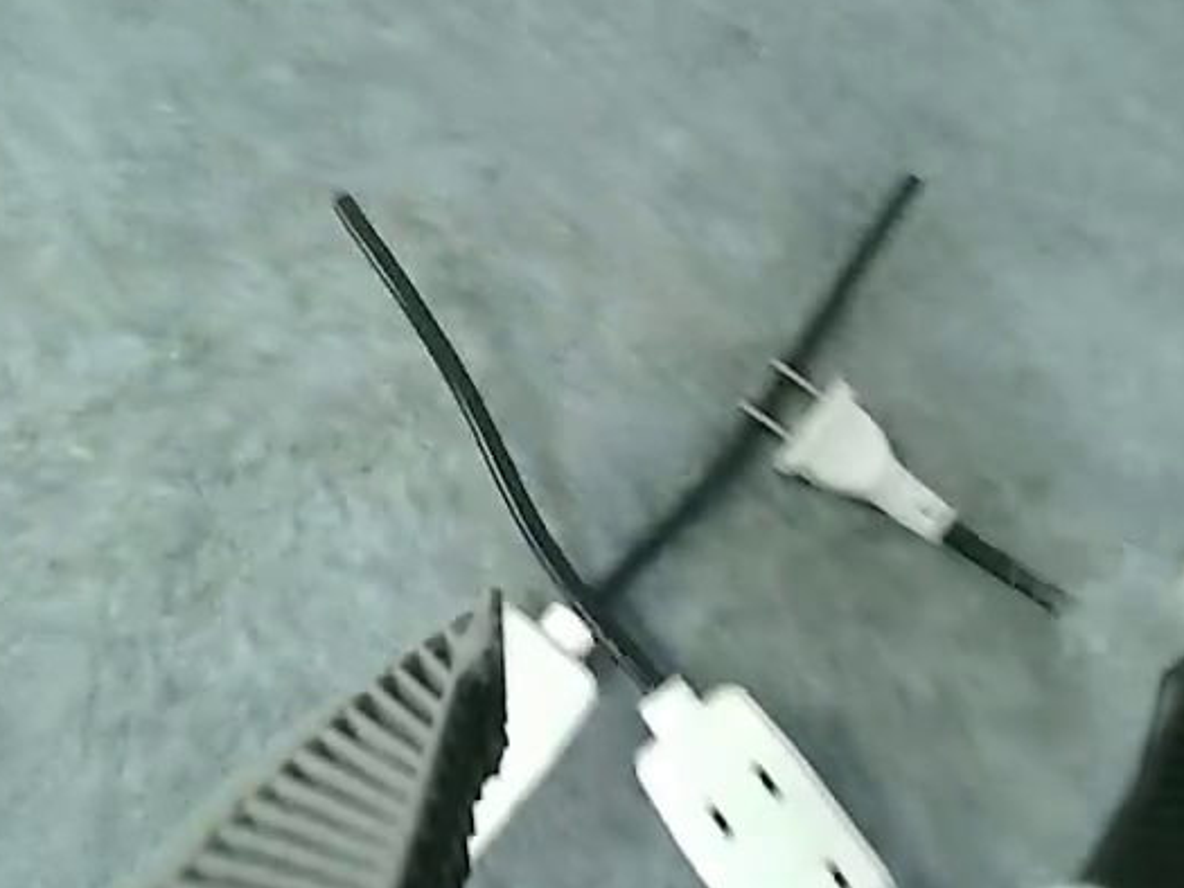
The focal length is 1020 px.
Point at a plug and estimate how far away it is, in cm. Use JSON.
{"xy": [794, 877], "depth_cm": 19.3}
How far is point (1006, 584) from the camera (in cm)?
22.8
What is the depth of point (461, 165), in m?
0.259
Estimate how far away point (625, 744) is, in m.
0.219
